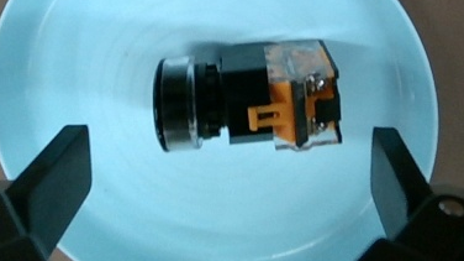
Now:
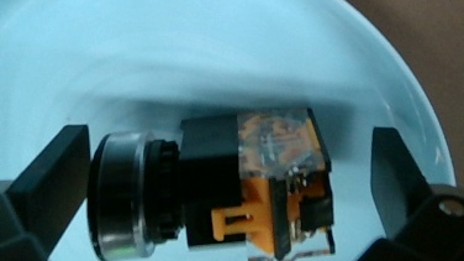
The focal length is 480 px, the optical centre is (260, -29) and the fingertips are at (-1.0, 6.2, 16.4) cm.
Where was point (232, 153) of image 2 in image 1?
[262, 67]
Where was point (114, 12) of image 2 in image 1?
out of view
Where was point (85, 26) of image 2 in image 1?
out of view
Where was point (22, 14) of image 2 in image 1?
out of view
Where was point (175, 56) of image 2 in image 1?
out of view
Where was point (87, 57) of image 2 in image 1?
[142, 3]
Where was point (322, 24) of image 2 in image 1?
out of view
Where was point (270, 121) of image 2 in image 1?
[290, 49]
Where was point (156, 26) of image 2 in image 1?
out of view
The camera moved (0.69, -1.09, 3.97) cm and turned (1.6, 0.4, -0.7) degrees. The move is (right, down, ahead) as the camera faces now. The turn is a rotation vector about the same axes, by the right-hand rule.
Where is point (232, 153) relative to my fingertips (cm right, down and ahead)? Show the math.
Same point in image 1: (262, 67)
Lens distortion: small
Without the rotation = (262, 67) rotated by (-1.6, -0.4, 0.7) degrees = (257, 81)
Shift in y = 81 - 153 = -72 px
Pixels from centre = 81 - (-29) = 110 px
Depth = (focal length * move down - pixels from centre * move ahead) / shift = (480 * (-1.09) - 110 * 3.97) / (-72) = (-523.2 - 436.7) / (-72) = -959.9 / (-72) = 13.3 cm
Right of the camera = (x - centre x) * depth / focal length = (232 - 260) * 13.3 / 480 = -0.8 cm
Down from the camera = (y - centre y) * depth / focal length = (153 - (-29)) * 13.3 / 480 = 5.0 cm
Offset = (right, down, depth) - fingertips = (-0.8, 5.0, 13.3) - (-1.0, 6.2, 16.4) = (0.2, -1.2, -3.1) cm
Between the fingers? maybe
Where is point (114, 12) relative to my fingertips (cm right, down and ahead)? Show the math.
Same point in image 1: out of view, so can't triangulate
Depth by eye ~ 15.3 cm
Right of the camera = (x - centre x) * depth / focal length = (114 - 260) * 15.3 / 480 = -4.7 cm
Down from the camera = (y - centre y) * depth / focal length = (12 - (-29)) * 15.3 / 480 = 1.3 cm
Offset = (right, down, depth) - fingertips = (-4.7, 1.3, 15.3) - (-1.0, 6.2, 16.4) = (-3.7, -4.9, -1.1) cm
Between the fingers? no
